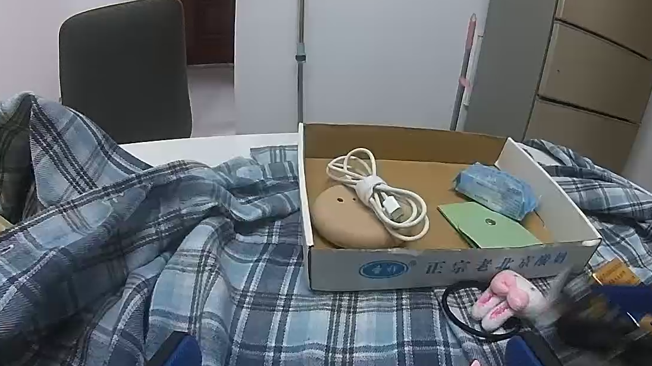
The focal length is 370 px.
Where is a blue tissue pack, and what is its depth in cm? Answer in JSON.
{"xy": [498, 190], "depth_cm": 32.8}
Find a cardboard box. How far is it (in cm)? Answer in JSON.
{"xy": [419, 160], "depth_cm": 39.7}
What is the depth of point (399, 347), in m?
0.209
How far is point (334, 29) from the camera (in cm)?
121.1
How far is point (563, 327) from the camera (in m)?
0.153
